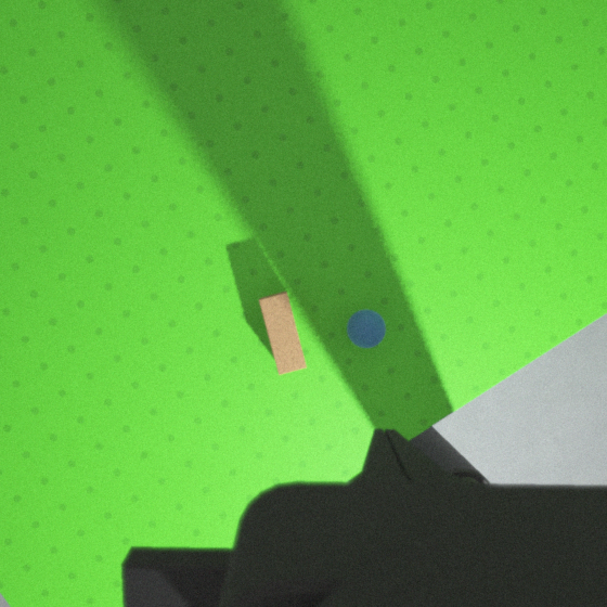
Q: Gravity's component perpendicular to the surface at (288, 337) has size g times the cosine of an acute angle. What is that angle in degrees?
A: 0
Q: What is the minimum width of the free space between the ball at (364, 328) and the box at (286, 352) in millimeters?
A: 54
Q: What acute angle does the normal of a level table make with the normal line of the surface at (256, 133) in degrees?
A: 0
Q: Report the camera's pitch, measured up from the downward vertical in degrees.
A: 4
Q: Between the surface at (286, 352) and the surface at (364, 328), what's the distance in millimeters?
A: 88
